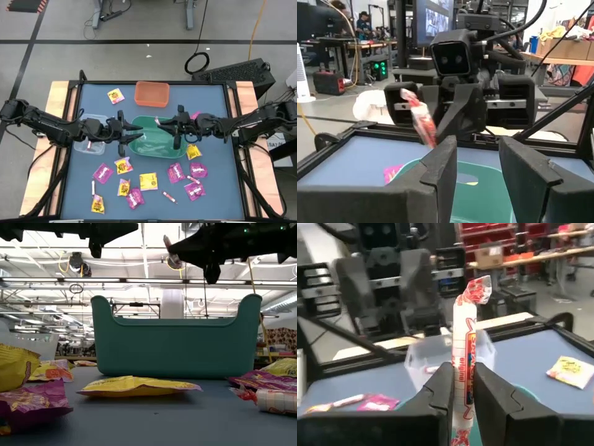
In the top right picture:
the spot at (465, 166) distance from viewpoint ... 34.9 centimeters
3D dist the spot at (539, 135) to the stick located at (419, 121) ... 65.4 centimeters
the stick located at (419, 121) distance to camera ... 16.3 centimeters
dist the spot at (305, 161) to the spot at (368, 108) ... 133.3 centimeters
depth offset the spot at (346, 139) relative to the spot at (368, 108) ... -115.6 centimeters
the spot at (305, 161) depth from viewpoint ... 51.7 centimeters
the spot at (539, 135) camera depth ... 70.1 centimeters
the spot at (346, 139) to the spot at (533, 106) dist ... 59.6 centimeters
